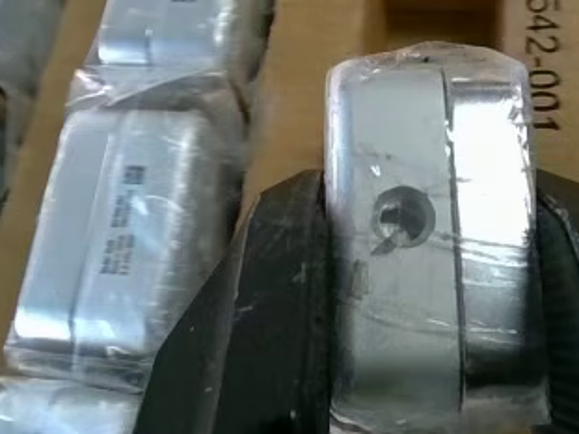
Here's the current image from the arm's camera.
Input: Now find how far point column 552, row 304 is from point column 201, row 330. (in cm) No need to be exact. Leave out the unit.
Output: 3
Input: Which of the two, point column 492, row 99 or point column 79, row 235, is further from the camera?
Output: point column 79, row 235
Input: Measure the straight-line distance from point column 79, row 235 to point column 49, row 66. (in cm) No need to be exact. Leave out the unit.
Output: 4
Input: what depth is point column 552, row 304 at
(in cm) No need to be exact. Leave out the unit.
Output: 7
Input: How much distance separates the camera from point column 201, row 330? (in cm) No need to be exact. Leave out the unit.
Output: 7
